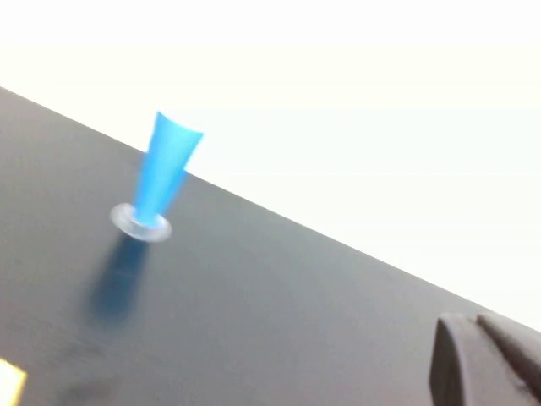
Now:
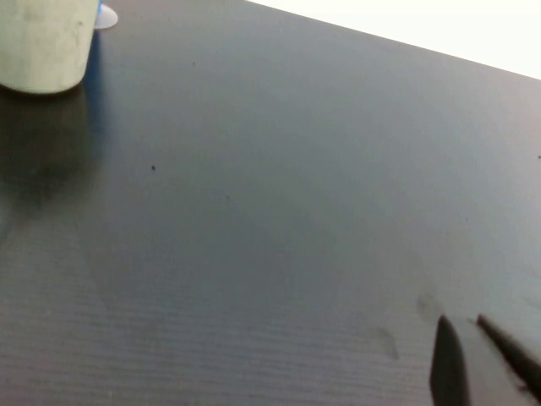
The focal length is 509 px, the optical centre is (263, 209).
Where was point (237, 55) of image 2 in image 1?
[260, 271]
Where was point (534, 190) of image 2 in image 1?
out of view
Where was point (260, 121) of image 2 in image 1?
[265, 348]
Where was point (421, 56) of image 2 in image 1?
[423, 286]
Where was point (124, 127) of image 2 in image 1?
[150, 344]
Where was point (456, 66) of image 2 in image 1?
[453, 301]
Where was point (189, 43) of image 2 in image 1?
[222, 255]
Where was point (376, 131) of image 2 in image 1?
[365, 370]
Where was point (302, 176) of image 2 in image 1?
out of view
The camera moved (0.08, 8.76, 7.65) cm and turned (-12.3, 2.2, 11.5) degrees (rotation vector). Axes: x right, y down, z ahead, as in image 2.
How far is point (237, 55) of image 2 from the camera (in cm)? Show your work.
Match in image 1: (260, 271)
Lens distortion: small
Corrected for the turn = (260, 271) rotated by (12.3, -2.2, -11.5) degrees = (242, 163)
Disparity in y = 163 - 55 = 108 px
Pixels from centre = 163 - 209 = -46 px
Depth = (focal length · move down - pixels from centre · move ahead) / disparity = (509 · 8.76 - (-46) · 7.65) / 108 = (4458.84 - (-351.9)) / 108 = 4810.74 / 108 = 44.5 cm
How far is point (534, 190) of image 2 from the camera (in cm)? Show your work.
Match in image 1: out of view, so can't triangulate
Depth by eye ≈ 41.0 cm
